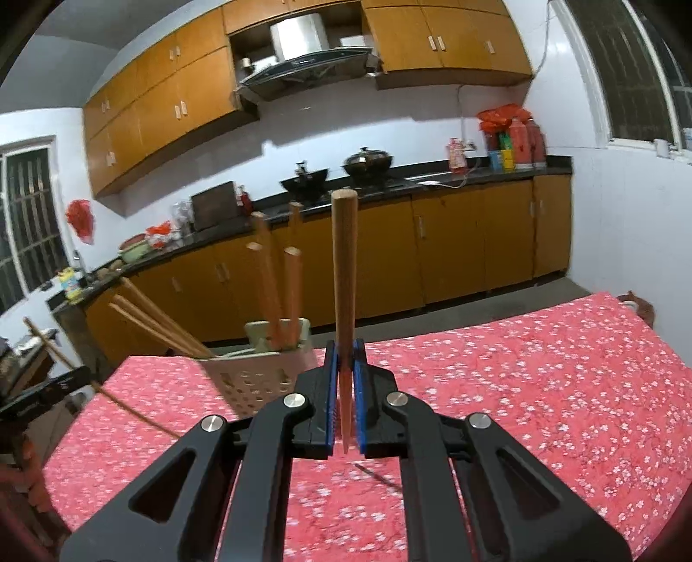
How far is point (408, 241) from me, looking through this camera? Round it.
Approximately 5 feet

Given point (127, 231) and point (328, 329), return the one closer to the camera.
Point (328, 329)

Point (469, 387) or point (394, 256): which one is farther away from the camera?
Point (394, 256)

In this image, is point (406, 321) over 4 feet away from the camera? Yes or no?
Yes

